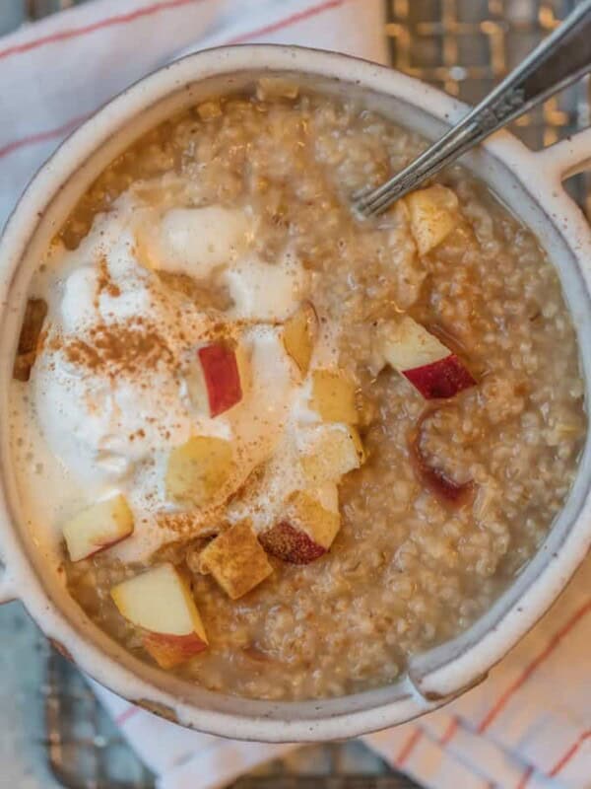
**Question:** Not the length, the width: how wide is the whipped cream dollop? I need it in m.
**Answer:** 0.064 m

**Question:** Distance of the whipped cream dollop from the lens? I need it in m.
**Answer:** 0.321 m

**Question:** How long would a straight line from the red apple skin at pixel [435, 473] to the apple chunk with peel at pixel [163, 614] be? I need it in m.
**Answer:** 0.064 m

